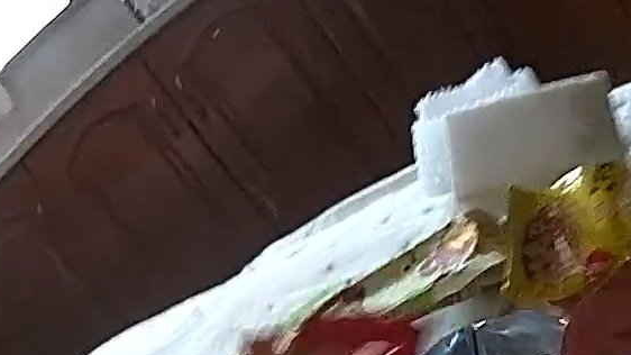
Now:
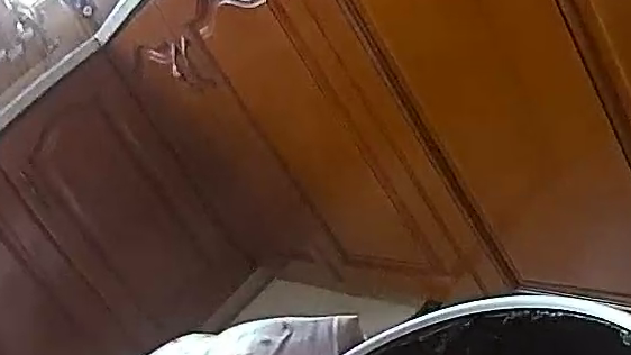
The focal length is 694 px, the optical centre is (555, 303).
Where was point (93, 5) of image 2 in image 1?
out of view
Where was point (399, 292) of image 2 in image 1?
out of view
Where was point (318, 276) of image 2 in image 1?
hidden
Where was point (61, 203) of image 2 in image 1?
[345, 11]
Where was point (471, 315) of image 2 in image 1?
out of view
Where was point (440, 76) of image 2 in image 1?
out of view
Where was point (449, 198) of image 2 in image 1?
out of view
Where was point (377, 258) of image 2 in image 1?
out of view
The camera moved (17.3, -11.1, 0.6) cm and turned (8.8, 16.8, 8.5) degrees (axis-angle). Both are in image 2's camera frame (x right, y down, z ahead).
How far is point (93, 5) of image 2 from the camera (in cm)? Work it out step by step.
In image 1: out of view, so can't triangulate
Depth by eye ≈ 143.8 cm
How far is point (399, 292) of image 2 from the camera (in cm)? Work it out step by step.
In image 1: out of view, so can't triangulate
Depth by eye ≈ 119.0 cm
